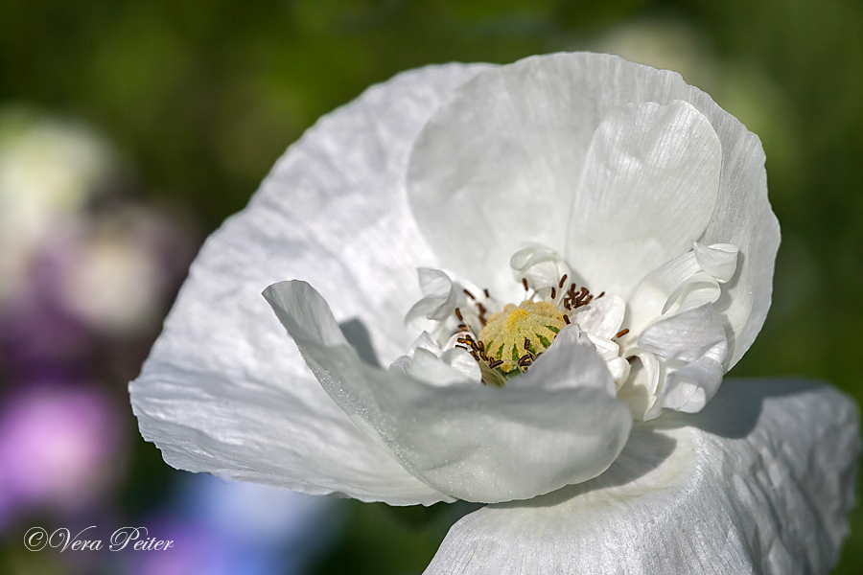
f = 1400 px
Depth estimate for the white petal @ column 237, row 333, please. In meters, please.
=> 0.204 meters
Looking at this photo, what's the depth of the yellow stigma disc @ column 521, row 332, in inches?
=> 7.5 inches
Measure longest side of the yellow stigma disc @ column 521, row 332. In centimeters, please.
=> 1.1 centimeters
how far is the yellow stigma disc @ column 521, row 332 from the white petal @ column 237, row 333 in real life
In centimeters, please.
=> 4.3 centimeters
